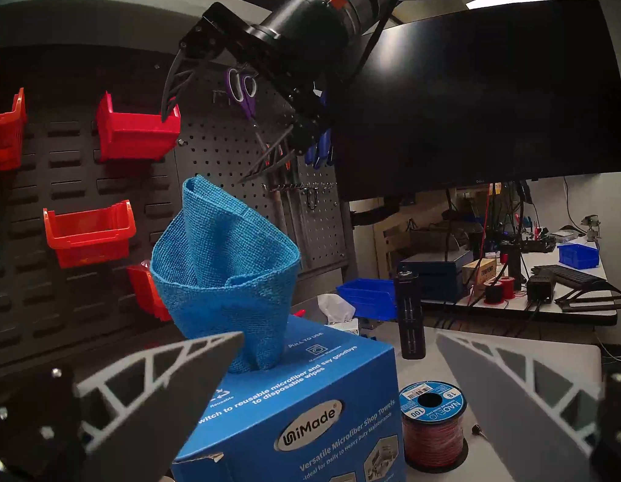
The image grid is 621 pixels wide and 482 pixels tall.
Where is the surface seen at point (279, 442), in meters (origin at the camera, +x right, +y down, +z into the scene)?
(-0.022, 0.129, 0.177)

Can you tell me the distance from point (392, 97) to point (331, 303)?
51.1 centimetres

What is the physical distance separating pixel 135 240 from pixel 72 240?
0.628 feet

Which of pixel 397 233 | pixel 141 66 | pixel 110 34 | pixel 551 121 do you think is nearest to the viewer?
pixel 551 121

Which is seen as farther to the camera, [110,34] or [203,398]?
[110,34]

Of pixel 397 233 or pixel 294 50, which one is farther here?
pixel 397 233

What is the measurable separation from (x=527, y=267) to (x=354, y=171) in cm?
105.9

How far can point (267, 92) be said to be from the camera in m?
0.730

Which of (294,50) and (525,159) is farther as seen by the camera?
(525,159)

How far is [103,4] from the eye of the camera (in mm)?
549

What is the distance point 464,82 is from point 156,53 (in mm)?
606

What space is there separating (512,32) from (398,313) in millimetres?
631

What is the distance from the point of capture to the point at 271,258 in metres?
0.233

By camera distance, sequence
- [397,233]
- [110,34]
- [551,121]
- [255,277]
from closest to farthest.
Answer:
[255,277] < [551,121] < [110,34] < [397,233]

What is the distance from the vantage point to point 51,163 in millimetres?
424

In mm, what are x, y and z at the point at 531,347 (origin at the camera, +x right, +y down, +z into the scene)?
(499, 240, 580)

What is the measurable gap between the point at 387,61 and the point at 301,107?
44.2cm

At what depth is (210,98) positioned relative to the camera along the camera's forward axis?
625mm

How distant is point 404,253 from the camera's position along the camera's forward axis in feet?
4.102

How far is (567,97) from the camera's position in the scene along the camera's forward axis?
1.474ft

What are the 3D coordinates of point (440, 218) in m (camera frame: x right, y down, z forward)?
(0.759, -0.134, 1.669)

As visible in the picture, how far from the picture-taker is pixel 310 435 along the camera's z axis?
0.191 meters

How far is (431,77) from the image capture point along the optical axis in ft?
1.839
